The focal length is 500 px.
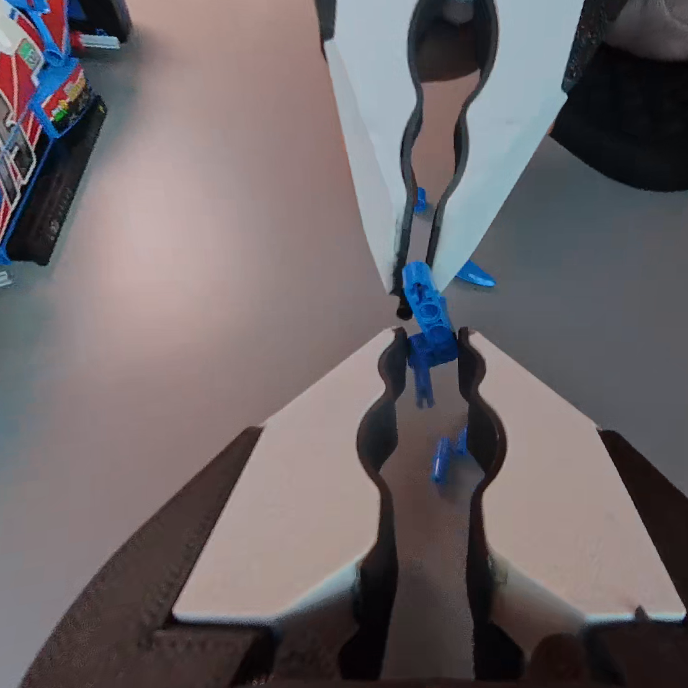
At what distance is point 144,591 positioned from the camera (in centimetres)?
7.0

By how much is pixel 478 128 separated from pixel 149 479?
0.14m

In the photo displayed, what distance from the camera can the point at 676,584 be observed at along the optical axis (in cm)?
5.8

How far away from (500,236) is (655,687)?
0.637 feet

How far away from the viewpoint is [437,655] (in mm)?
133

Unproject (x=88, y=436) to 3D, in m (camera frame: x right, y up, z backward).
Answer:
(-0.080, -0.031, -0.179)

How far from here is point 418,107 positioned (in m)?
0.13

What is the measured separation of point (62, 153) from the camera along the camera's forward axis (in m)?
0.25

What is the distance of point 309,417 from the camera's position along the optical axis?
10.0cm

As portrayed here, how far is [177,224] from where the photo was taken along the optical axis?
0.23 meters

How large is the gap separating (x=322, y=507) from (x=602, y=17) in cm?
13.6

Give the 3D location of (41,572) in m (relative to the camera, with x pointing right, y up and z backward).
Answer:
(-0.084, -0.067, -0.157)

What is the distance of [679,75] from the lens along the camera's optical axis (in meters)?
0.24

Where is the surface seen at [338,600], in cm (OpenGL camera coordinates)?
(0.0, -3.5, -6.6)

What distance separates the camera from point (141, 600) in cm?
6.9
